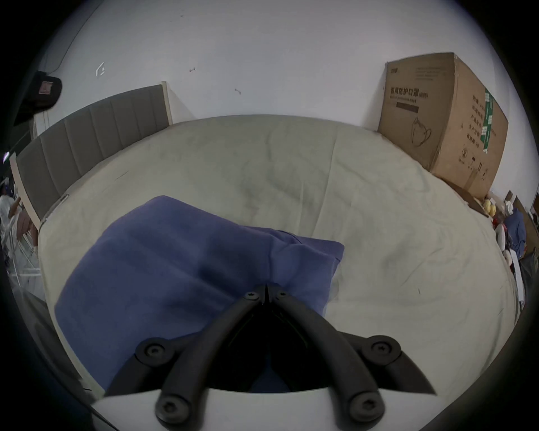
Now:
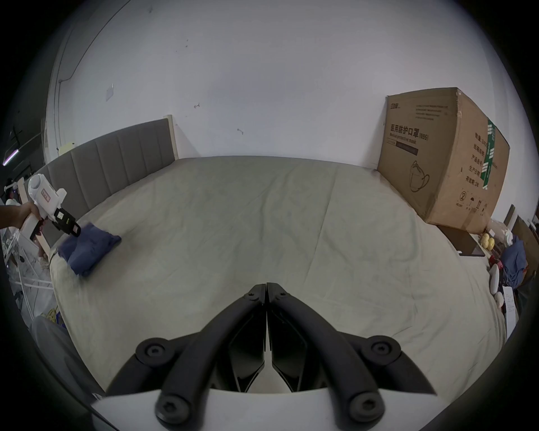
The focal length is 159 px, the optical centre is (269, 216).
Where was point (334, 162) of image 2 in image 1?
[334, 121]
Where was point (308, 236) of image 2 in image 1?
[320, 160]
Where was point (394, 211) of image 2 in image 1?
[399, 158]
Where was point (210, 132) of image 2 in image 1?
[206, 94]
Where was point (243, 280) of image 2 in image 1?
[253, 189]
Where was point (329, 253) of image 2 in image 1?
[345, 173]
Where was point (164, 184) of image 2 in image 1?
[160, 139]
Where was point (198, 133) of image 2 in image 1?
[193, 96]
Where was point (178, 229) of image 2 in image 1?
[175, 162]
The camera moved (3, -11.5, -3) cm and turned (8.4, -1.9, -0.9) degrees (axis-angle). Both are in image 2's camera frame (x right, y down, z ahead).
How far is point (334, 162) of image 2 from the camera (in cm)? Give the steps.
Same point in image 1: (334, 121)
Lens distortion: too large to triangulate
Estimated depth ≈ 89.6 cm
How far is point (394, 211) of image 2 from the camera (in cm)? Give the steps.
Same point in image 1: (399, 158)
Lens distortion: too large to triangulate
Estimated depth ≈ 43.5 cm
